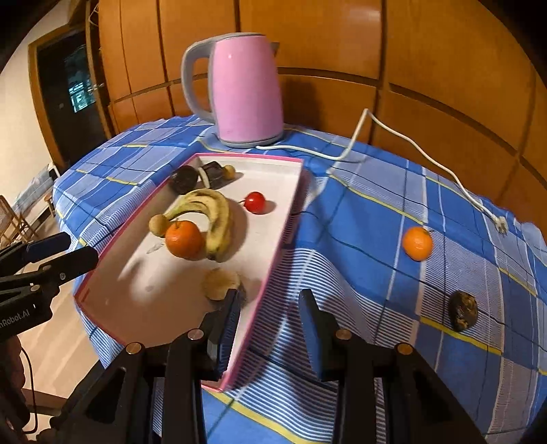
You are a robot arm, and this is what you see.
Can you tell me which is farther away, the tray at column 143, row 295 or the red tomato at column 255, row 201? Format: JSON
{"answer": "red tomato"}
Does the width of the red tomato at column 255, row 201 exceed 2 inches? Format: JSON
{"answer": false}
